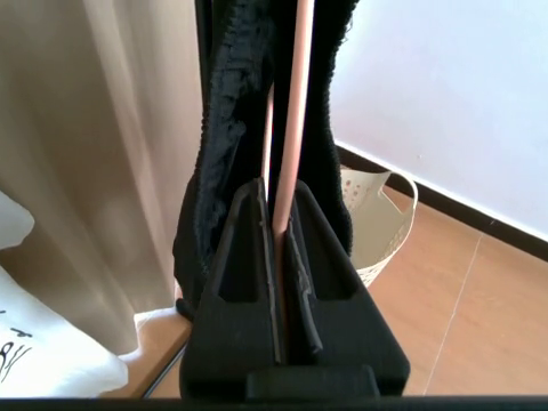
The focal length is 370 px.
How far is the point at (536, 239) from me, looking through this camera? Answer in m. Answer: Close to 1.534 m.
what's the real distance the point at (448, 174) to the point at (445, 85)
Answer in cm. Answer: Estimated: 38.0 cm.
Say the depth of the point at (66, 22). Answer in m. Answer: The point at (66, 22) sits about 0.440 m away.
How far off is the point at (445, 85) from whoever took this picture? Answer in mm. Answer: I'd say 1329 mm.
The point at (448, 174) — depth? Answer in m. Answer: 1.552 m.
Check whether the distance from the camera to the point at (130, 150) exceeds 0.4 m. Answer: yes
